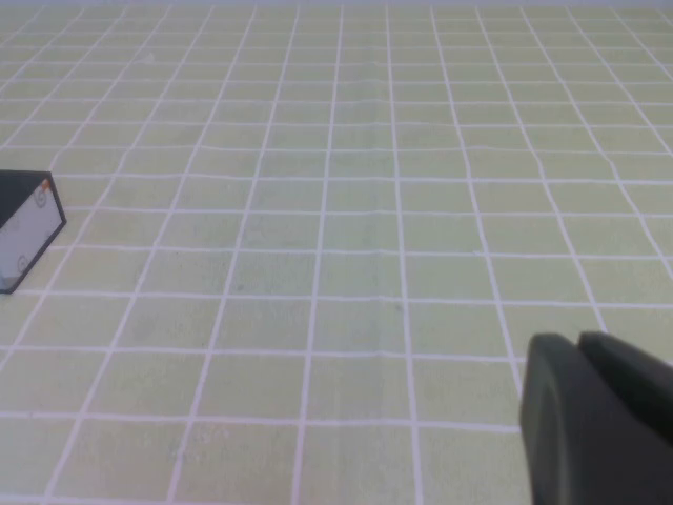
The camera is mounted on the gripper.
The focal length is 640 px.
What depth would a depth sensor at the camera report for the point at column 128, row 466 in cm? A rough figure will do. Number only.
26

Does the point at column 619, row 255 or the point at column 98, row 403 sit farther from the camera?
point at column 619, row 255

Say how far the point at column 337, row 116 is from the point at column 162, row 322. (Unit: cm) A rough figure will do. Number only.
24

Estimate how far from the lens the point at column 337, row 116 is. (Unit: cm) A rough figure will do. Number only.
49

Quick one: depth of the point at column 655, row 469 in cm? A rough figure will do. Number only.
7

i need the depth for the point at column 345, row 359
(Unit: cm) A rough figure will do. Number only.
30

